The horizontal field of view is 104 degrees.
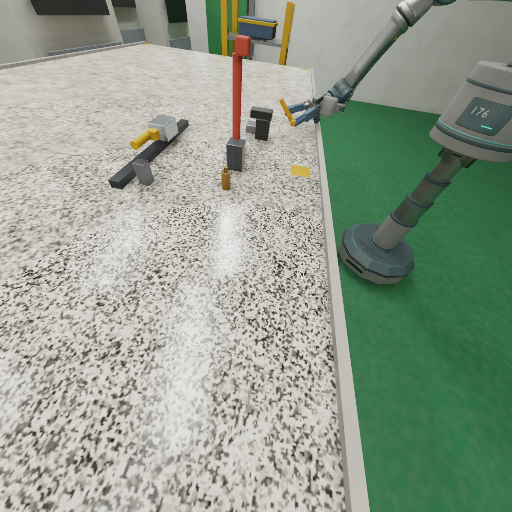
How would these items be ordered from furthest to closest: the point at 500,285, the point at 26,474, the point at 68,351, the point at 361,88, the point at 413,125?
the point at 361,88 → the point at 413,125 → the point at 500,285 → the point at 68,351 → the point at 26,474

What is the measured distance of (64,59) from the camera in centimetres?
133.4

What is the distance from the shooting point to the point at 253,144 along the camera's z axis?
2.589ft

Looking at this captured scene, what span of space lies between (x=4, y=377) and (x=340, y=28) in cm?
643.9

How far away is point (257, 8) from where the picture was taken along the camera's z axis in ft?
13.115

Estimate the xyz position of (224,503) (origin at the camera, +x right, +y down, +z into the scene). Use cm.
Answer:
(-3.5, 27.2, 21.7)

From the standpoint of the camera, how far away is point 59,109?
32.36 inches

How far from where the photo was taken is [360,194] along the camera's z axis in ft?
7.269

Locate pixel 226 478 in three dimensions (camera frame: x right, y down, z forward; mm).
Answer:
(-34, 258, 228)

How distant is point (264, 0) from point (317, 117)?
531.5 centimetres

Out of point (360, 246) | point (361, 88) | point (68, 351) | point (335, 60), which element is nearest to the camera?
point (68, 351)

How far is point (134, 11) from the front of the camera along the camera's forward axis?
2.611 meters

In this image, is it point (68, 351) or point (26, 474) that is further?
point (68, 351)

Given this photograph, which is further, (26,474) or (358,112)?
(358,112)

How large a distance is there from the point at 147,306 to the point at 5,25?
7.905 ft

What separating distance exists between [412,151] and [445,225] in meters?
1.870

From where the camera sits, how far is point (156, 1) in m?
2.555

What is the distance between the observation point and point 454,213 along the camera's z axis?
215.7 centimetres

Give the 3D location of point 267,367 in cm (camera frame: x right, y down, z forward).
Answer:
(1.8, 17.1, 30.3)

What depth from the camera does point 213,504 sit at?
0.708ft

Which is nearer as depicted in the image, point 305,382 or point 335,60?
point 305,382

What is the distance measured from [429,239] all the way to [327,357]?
85.29 inches

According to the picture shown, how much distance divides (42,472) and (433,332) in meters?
1.757
